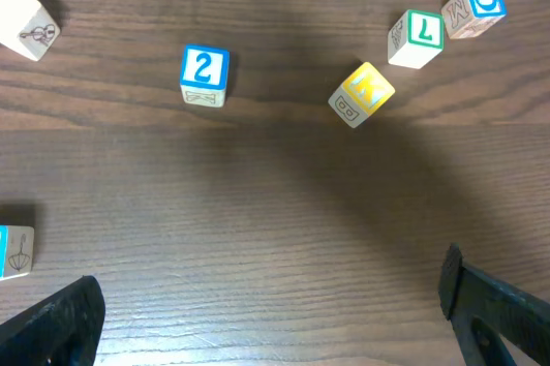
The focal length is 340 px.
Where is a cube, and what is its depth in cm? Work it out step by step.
Position in the image: (417, 31)
Edges: (388, 39), (442, 39)
Span in the image = 442 - 388 = 54 px
Physical span ≈ 4.1 cm
Depth = focal length * physical span / span in the image = 340 * 4.1 / 54 = 25.8 cm
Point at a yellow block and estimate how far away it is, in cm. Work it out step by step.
Position in the image: (366, 85)
Edges: (353, 73), (383, 103)
Span in the image = sqrt((383 - 353)^2 + (103 - 73)^2) = 42 px
Physical span ≈ 3.0 cm
Depth = focal length * physical span / span in the image = 340 * 3.0 / 42 = 24.3 cm
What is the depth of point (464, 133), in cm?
27.8
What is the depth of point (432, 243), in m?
0.256
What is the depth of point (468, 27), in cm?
27.5
